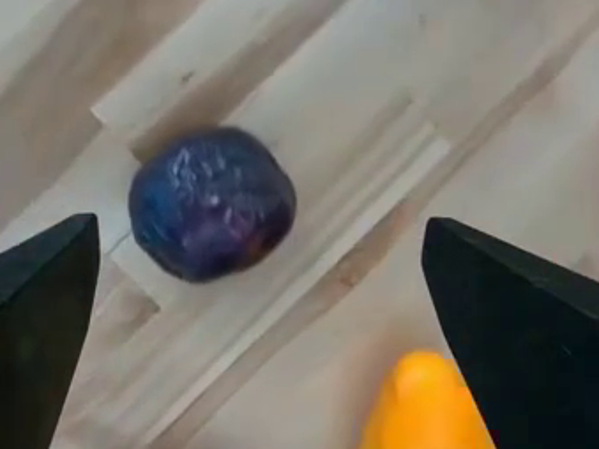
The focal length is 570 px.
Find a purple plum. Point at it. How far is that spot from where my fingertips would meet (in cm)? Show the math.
Where the fingertips would meet: at (274, 244), depth ≈ 11.0 cm
Purple plum: at (212, 204), depth ≈ 20.9 cm
Ahead = object depth - fingertip depth = 20.9 - 11.0 = 9.9 cm
Right of the fingertips ≈ -1.3 cm
Down from the fingertips ≈ 0.3 cm
Distance = √(ahead² + right² + down²) = √(9.9² + (-1.3)² + 0.3²) = 10.0 cm
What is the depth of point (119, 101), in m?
0.249
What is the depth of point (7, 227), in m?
0.247
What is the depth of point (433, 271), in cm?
10.5
